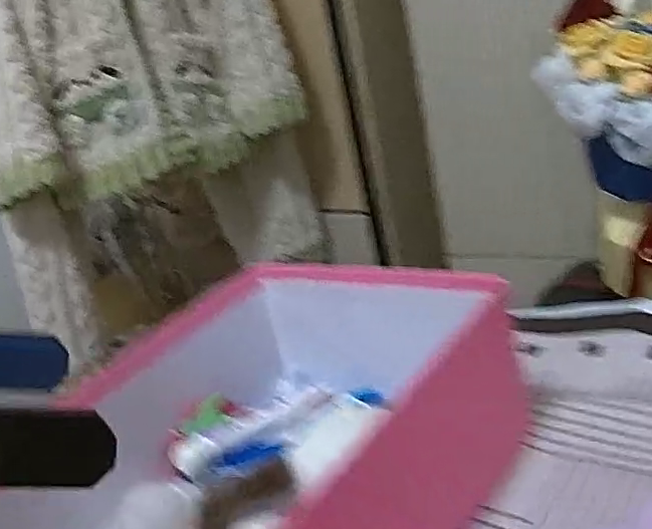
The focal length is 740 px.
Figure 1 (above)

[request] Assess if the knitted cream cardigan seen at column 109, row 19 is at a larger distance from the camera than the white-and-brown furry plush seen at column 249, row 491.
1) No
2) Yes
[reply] 2) Yes
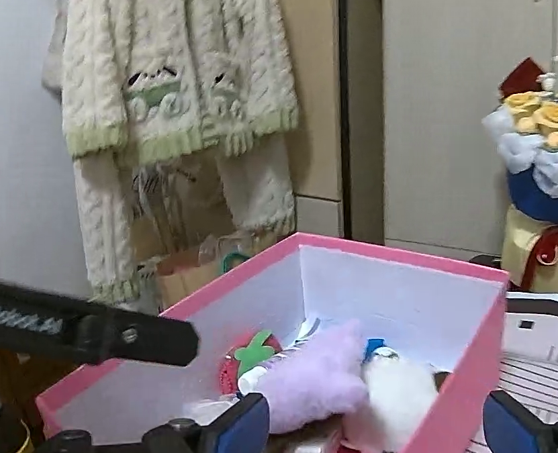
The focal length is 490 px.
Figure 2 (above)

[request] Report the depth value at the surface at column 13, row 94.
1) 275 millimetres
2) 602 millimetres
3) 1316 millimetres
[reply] 3) 1316 millimetres
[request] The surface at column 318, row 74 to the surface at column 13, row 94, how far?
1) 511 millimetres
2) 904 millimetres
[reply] 2) 904 millimetres
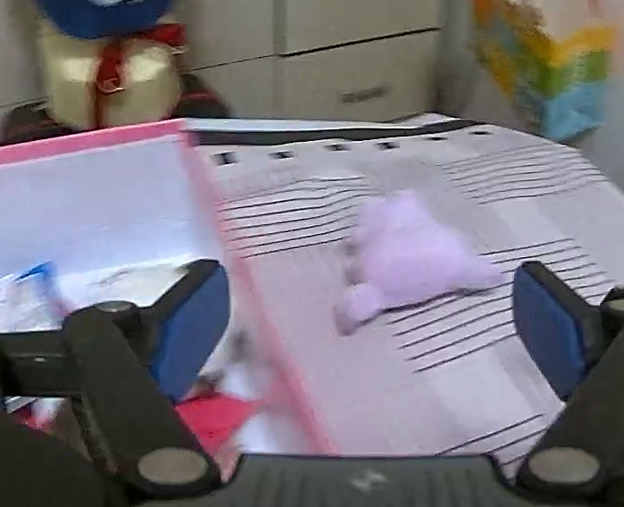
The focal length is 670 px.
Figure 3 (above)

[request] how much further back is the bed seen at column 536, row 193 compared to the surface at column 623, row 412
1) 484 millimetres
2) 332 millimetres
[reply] 1) 484 millimetres
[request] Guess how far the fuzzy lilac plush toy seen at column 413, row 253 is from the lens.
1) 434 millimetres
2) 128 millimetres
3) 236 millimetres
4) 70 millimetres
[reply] 1) 434 millimetres
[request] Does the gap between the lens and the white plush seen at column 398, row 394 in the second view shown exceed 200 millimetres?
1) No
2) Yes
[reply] 2) Yes
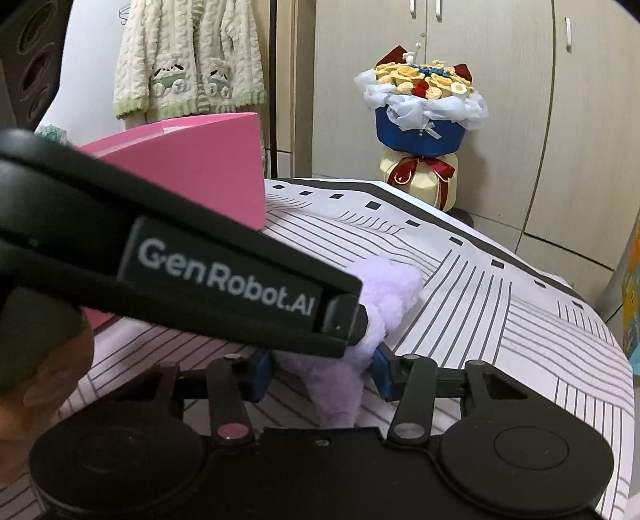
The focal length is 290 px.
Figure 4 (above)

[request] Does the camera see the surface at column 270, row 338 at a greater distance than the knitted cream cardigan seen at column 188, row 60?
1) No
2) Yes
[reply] 1) No
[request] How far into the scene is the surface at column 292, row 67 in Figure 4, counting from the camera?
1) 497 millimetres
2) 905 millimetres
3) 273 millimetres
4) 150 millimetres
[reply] 2) 905 millimetres
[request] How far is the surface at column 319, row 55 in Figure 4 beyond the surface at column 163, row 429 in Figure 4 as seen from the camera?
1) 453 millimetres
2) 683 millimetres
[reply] 2) 683 millimetres
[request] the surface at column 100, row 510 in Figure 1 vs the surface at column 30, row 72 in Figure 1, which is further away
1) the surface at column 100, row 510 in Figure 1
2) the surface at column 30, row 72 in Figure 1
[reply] 2) the surface at column 30, row 72 in Figure 1
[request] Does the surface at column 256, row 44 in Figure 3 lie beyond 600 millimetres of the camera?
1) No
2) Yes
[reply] 2) Yes
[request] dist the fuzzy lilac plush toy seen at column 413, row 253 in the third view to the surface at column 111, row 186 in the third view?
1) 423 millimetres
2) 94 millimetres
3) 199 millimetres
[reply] 3) 199 millimetres
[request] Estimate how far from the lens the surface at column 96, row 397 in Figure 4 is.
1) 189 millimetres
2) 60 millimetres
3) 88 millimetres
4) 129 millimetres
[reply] 4) 129 millimetres
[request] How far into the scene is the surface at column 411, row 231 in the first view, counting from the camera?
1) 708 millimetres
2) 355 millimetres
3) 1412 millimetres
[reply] 3) 1412 millimetres
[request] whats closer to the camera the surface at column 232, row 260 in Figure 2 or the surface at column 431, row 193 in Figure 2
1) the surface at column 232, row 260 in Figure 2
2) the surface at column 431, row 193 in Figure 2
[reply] 2) the surface at column 431, row 193 in Figure 2
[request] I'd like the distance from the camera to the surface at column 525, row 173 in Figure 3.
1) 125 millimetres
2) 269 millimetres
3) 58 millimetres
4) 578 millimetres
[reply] 4) 578 millimetres
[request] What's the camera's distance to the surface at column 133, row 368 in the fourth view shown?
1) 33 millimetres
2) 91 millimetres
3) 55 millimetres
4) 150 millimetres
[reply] 4) 150 millimetres
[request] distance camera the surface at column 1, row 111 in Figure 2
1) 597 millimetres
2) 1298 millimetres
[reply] 2) 1298 millimetres
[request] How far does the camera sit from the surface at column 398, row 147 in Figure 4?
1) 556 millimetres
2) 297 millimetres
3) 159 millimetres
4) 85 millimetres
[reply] 1) 556 millimetres
